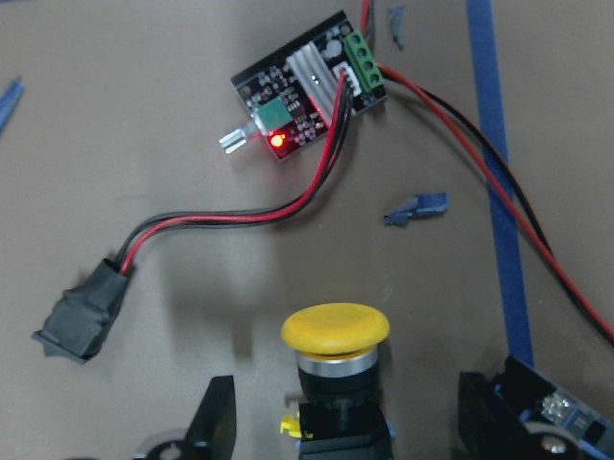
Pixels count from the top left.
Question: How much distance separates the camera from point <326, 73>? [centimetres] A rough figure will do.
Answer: 16 centimetres

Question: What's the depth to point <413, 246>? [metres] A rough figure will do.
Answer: 0.18 metres

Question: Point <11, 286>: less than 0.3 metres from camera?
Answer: yes

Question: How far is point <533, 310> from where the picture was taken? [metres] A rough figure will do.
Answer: 0.18 metres

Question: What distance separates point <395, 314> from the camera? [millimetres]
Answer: 181 millimetres

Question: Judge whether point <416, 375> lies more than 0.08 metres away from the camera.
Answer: yes

